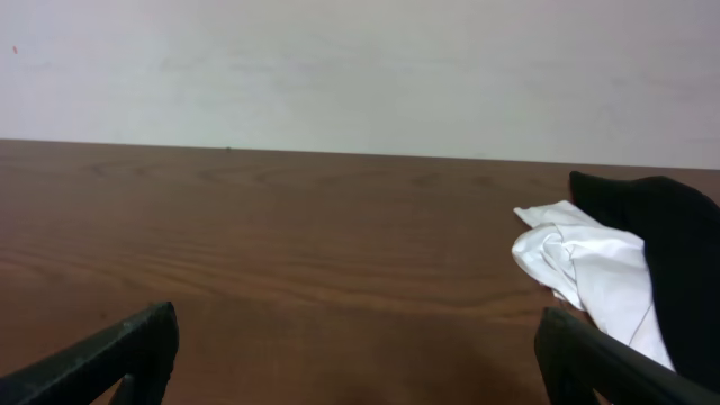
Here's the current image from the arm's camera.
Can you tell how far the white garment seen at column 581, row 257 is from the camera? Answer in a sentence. The range from the camera to the white garment is 35.5 cm.
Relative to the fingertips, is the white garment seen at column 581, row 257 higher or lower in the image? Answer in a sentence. The white garment seen at column 581, row 257 is higher in the image.
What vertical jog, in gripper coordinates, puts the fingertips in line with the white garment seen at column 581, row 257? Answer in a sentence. In the gripper's frame, the vertical correction needed to align with the white garment seen at column 581, row 257 is 12.6 cm down.
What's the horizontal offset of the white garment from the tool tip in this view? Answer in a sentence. The side offset from the fingertips to the white garment works out to 21.8 cm right.
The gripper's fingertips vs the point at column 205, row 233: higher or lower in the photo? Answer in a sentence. The gripper's fingertips are lower in the photo.
